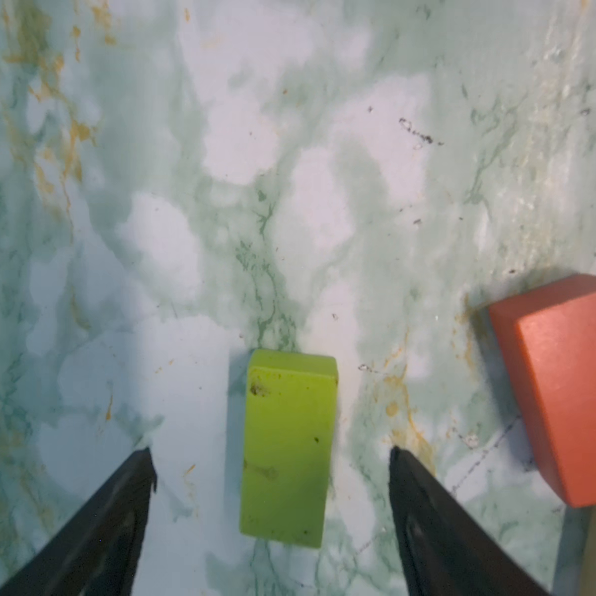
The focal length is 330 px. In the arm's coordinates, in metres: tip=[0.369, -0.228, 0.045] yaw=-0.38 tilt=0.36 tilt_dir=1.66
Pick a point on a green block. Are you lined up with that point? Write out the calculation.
Green block: at (292, 381)
Spot straight below the gripper: (269, 441)
Error right in the picture ≈ 0.007 m
Error up in the picture ≈ 0.020 m
Picture right, in the arm's axes = (cos(yaw), sin(yaw)) = (cos(-0.38), sin(-0.38)) = (0.929, -0.371)
Picture up, in the arm's axes = (-sin(yaw), cos(yaw)) = (0.371, 0.929)
Move = error right * picture right + error up * picture up = 0.007 * (0.929, -0.371) + 0.020 * (0.371, 0.929) = (0.014, 0.016) m
Target = tip + move = (0.369, -0.228) + (0.014, 0.016) = (0.383, -0.212) m
Length of the move = sqrt(0.014^2 + 0.016^2) = 0.021 m
Lined up (within 0.02 m)? 0.021 >= 0.02, so no
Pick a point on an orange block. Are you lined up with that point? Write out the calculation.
Orange block: at (567, 336)
Spot straight below the gripper: (269, 441)
Error right in the picture ≈ 0.082 m
Error up in the picture ≈ 0.036 m
Picture right, in the arm's axes = (cos(yaw), sin(yaw)) = (cos(-0.38), sin(-0.38)) = (0.929, -0.371)
Picture up, in the arm's axes = (-sin(yaw), cos(yaw)) = (0.371, 0.929)
Move = error right * picture right + error up * picture up = 0.082 * (0.929, -0.371) + 0.036 * (0.371, 0.929) = (0.090, 0.003) m
Target = tip + move = (0.369, -0.228) + (0.090, 0.003) = (0.459, -0.225) m
Length of the move = sqrt(0.090^2 + 0.003^2) = 0.090 m
Lined up (within 0.02 m)? 0.090 >= 0.02, so no
